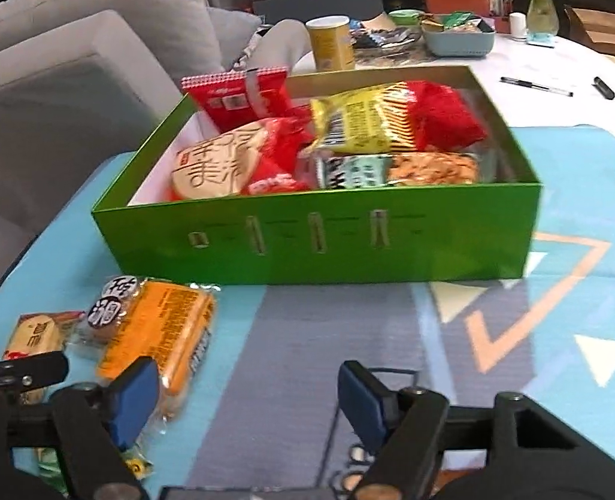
[request] Depth order question: does point (x=202, y=34) come after point (x=309, y=187) going away from the camera? True or false?
[reply] True.
[request] depth of the green box at (x=316, y=246)
Roughly is fine.
[reply] 26 centimetres.
[request] Of point (x=324, y=153) and point (x=55, y=344), which lies nearer to the camera?
[reply] Point (x=55, y=344).
[request] Give me the depth of point (x=468, y=439). Roughly is fine.
[reply] 9 centimetres.
